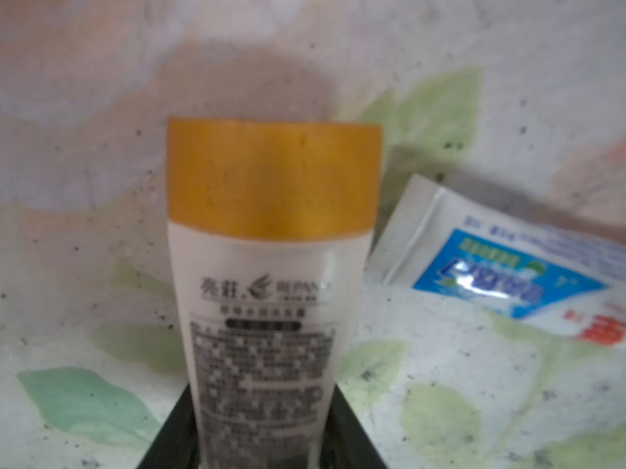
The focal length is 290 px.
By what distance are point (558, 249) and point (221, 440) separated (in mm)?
97

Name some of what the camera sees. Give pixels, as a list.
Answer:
- white gold-capped bottle (269, 263)

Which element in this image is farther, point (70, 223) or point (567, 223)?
point (567, 223)

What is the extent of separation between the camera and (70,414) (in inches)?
3.48

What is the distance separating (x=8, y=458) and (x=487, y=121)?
0.599ft

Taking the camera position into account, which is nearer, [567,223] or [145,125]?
[145,125]

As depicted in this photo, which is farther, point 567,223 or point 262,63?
point 567,223

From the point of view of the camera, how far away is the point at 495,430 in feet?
0.398

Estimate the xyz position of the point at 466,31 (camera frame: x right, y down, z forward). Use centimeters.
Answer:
(3.2, -4.0, 6.8)

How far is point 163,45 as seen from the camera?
0.186 ft

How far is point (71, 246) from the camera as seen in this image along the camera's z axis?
0.068 metres

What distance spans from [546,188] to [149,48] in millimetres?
100

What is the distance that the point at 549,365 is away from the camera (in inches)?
4.38

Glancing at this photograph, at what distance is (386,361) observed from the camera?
100 mm

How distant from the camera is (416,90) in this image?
0.070 m

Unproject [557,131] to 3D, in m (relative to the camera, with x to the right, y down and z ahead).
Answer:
(0.056, -0.023, 0.080)

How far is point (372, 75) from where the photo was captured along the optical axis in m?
0.067

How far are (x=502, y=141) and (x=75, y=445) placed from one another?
0.160 metres
